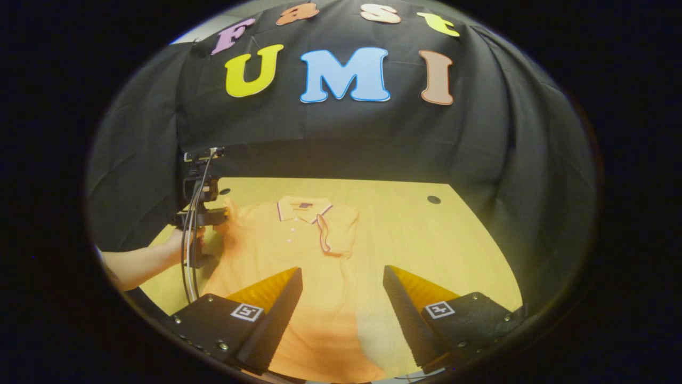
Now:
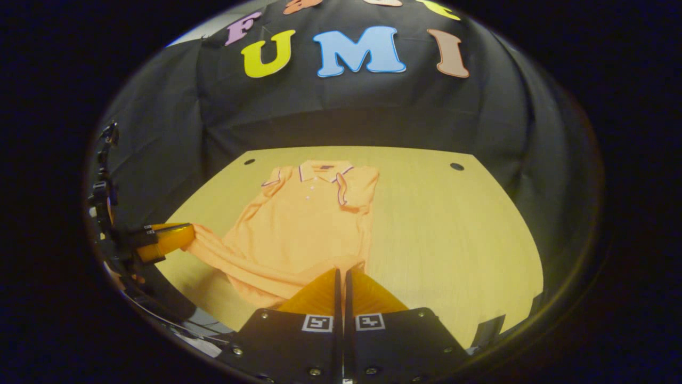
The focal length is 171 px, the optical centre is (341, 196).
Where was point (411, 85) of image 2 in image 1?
[393, 114]
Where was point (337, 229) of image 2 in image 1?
[322, 275]
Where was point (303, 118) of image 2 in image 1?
[281, 146]
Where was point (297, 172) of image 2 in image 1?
[276, 210]
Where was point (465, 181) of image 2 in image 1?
[443, 215]
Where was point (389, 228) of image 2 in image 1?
[372, 272]
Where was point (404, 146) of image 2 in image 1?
[382, 179]
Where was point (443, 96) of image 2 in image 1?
[425, 127]
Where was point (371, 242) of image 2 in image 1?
[356, 286]
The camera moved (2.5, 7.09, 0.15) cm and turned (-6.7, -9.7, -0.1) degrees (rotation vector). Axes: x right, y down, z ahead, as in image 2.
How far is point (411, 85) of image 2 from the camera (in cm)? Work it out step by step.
Match in image 1: (393, 114)
Lens distortion: too large to triangulate
Depth by eye ≈ 47.2 cm
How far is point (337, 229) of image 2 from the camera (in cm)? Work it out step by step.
Match in image 1: (322, 275)
Lens distortion: too large to triangulate
Depth by eye ≈ 33.5 cm
